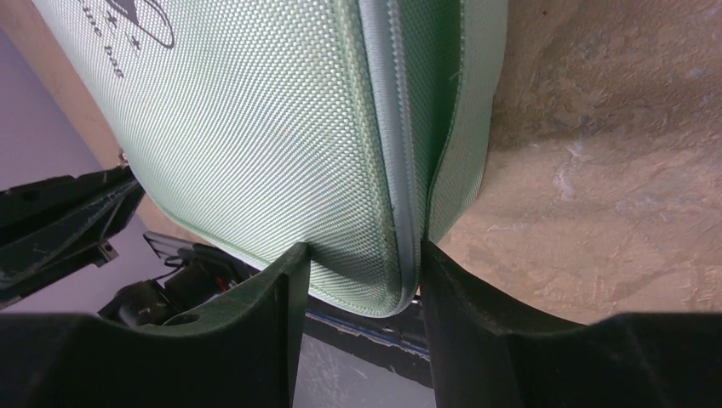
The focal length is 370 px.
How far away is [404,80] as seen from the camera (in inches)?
3.30

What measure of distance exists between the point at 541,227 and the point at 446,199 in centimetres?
7.9

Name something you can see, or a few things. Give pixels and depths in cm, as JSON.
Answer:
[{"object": "kit", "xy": [255, 127], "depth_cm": 11.6}]

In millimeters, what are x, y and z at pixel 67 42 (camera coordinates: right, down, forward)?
(-142, -80, 173)

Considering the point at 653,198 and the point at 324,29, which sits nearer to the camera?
the point at 324,29

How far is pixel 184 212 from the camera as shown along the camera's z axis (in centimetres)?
20.8

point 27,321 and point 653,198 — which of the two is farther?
point 653,198

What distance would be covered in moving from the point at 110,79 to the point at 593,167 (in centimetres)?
21.7

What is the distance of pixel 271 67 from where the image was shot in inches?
3.77

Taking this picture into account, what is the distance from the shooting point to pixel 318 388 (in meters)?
0.581

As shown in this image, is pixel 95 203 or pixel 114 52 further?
pixel 95 203

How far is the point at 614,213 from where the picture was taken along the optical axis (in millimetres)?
160

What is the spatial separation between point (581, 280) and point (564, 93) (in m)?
0.099

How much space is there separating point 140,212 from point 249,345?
77.0cm

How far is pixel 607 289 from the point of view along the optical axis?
0.182 metres

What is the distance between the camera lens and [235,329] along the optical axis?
0.065 metres

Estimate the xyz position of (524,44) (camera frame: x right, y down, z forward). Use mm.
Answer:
(62, -65, 145)

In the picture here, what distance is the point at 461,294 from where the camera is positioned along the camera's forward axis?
89mm
